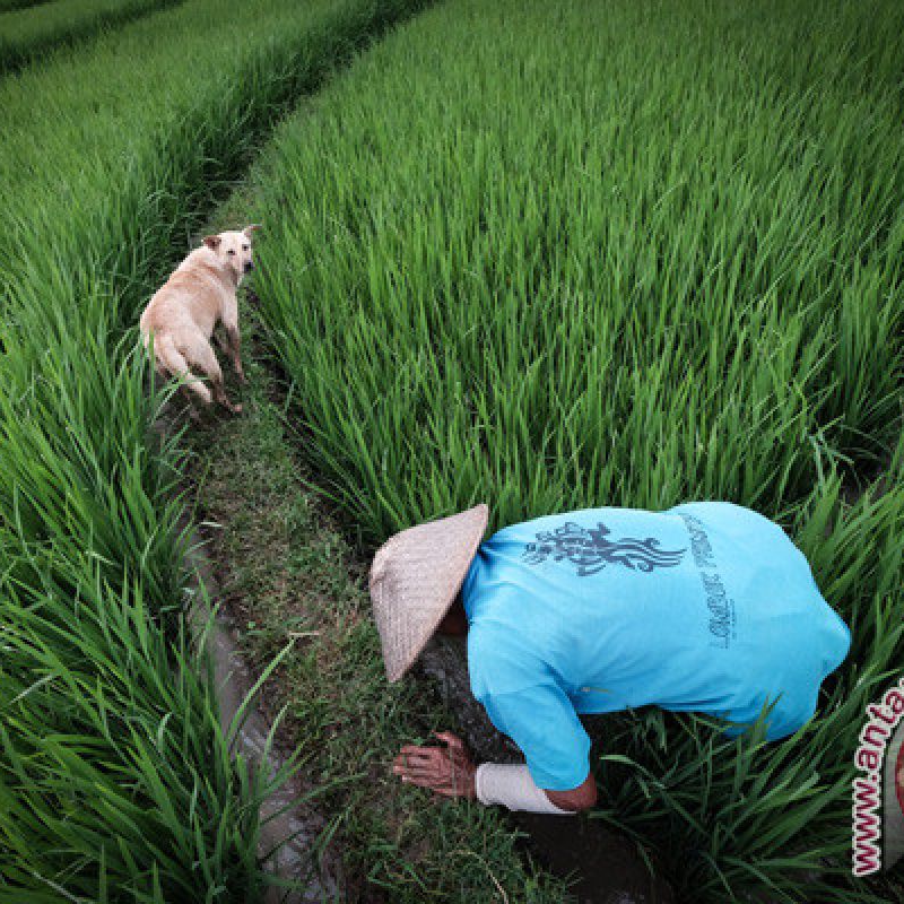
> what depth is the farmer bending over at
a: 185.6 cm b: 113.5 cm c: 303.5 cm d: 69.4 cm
b
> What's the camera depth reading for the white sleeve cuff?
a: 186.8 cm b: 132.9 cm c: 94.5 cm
b
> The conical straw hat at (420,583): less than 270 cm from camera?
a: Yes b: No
a
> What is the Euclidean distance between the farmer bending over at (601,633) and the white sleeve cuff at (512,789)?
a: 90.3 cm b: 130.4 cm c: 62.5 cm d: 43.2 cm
d
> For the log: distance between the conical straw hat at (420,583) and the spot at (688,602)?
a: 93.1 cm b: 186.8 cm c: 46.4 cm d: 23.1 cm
c
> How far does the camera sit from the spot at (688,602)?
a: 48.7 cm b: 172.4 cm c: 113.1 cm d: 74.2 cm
c
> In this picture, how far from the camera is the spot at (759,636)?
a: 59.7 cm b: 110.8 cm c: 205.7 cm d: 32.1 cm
b
